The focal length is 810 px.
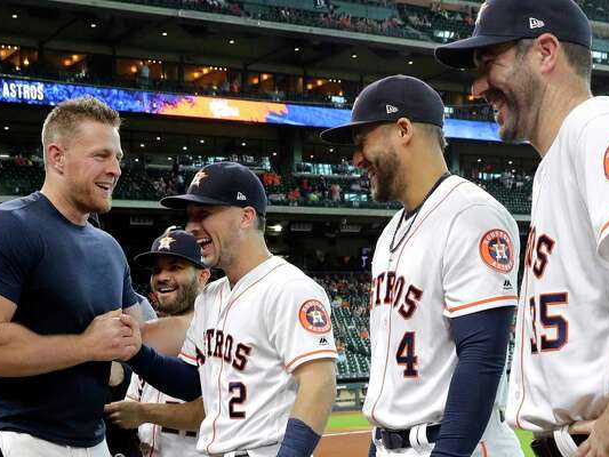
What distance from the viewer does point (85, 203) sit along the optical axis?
3.10m

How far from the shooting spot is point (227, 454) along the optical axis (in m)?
3.08

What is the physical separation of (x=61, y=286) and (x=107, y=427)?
1.30m

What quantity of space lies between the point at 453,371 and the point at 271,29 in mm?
24738

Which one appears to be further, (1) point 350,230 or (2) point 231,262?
(1) point 350,230

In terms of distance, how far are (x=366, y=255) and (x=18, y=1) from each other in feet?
52.9

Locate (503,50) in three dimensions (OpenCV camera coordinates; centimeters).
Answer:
(55, -49, 224)

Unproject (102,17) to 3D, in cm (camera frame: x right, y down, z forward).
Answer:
(-614, -640, 2450)

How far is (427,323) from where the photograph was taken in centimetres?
264

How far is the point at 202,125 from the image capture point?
1144 inches

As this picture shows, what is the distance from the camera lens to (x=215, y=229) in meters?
3.33

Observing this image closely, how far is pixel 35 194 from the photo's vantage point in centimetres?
308

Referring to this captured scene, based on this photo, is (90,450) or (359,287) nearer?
(90,450)

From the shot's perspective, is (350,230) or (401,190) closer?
(401,190)

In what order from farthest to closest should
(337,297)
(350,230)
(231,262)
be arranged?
(350,230), (337,297), (231,262)

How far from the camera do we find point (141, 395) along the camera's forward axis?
447cm

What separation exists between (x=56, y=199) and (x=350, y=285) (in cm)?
2368

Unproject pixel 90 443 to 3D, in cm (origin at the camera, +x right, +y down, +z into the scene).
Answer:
(-81, 81, 304)

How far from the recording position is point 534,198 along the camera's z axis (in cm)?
218

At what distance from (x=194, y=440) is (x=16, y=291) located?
5.76 feet

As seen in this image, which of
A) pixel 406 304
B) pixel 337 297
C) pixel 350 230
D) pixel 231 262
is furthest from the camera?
pixel 350 230

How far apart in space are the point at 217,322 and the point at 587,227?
68.3 inches

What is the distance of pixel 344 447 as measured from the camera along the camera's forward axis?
1181cm
